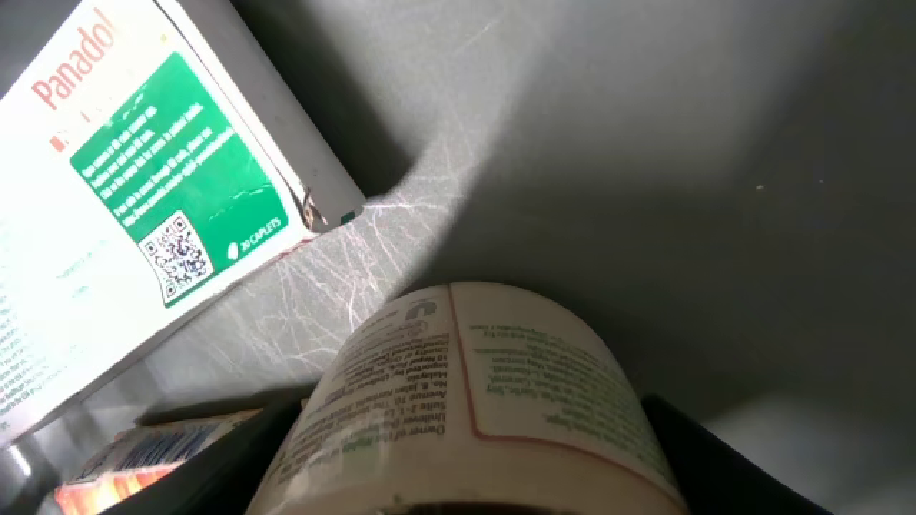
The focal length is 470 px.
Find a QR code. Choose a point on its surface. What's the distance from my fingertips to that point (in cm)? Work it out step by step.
Where the fingertips would meet: at (457, 422), depth ~ 9.5 cm
QR code: at (173, 249), depth ~ 8.6 cm
Forward = object depth - fingertip depth = 8.6 - 9.5 = -0.9 cm
Right of the fingertips ~ -5.3 cm
Down from the fingertips ~ -3.5 cm
Distance = sqrt(forward**2 + right**2 + down**2) = sqrt((-0.9)**2 + (-5.3)**2 + (-3.5)**2) = 6.4 cm
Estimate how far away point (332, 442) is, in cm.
6.1
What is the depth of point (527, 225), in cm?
9.7
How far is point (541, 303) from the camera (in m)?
0.09
